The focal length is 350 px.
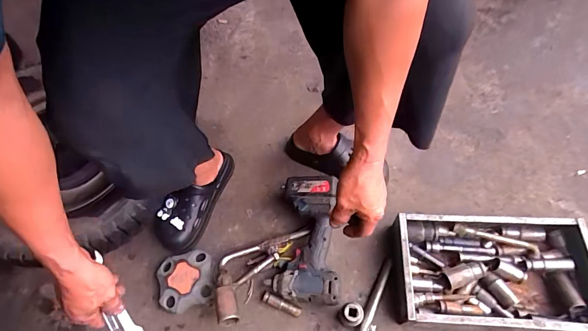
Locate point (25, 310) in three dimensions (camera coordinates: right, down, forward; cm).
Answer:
(-55.3, 29.8, 70.7)

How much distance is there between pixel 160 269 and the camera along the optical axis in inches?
28.17

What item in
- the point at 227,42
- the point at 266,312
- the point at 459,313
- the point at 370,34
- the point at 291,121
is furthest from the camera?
the point at 227,42

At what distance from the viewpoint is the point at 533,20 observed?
1104 mm

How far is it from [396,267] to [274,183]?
329 millimetres

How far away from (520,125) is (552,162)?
0.12m

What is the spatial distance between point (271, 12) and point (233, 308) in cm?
87.3

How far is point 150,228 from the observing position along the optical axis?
0.78 metres

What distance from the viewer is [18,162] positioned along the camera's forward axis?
32.4cm

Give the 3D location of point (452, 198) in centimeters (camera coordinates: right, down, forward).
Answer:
(36.2, 7.6, 80.1)

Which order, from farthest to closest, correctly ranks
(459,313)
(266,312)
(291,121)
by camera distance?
(291,121), (266,312), (459,313)

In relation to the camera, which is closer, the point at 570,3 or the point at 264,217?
the point at 264,217

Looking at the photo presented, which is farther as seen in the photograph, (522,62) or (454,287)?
(522,62)

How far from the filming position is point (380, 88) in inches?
14.97

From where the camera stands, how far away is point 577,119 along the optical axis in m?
0.91

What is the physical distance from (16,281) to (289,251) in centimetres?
57.8

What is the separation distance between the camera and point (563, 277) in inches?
26.39

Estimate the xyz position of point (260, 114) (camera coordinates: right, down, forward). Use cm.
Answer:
(-8.9, -13.6, 92.9)

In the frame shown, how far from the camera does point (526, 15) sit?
111.7 cm

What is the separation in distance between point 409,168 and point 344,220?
0.41 metres

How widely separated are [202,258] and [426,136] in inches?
19.49

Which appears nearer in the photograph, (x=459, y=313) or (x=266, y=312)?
(x=459, y=313)

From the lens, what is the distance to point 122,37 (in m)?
0.40
